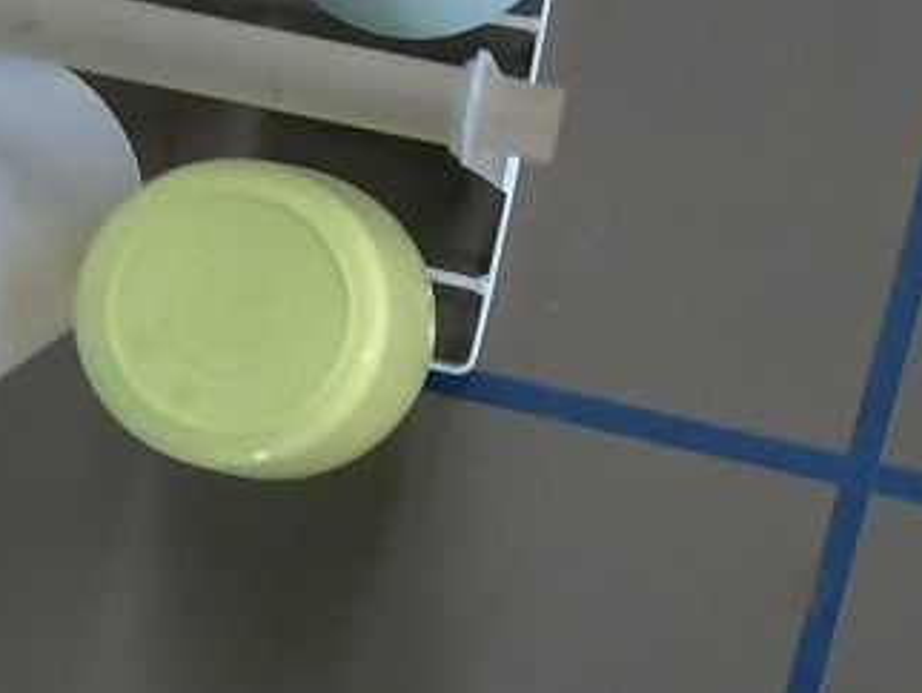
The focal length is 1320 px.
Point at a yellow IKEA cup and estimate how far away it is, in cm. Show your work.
Location: (253, 290)
Endpoints: (78, 319), (430, 319)
Apparent span = 430 − 78 = 352 px
Real span ≈ 6.3 cm
Depth = focal length × real span ÷ apparent span = 1320 × 6.3 ÷ 352 = 23.6 cm
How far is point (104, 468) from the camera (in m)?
0.383
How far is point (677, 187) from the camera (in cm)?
36.5
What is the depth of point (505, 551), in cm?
38.1
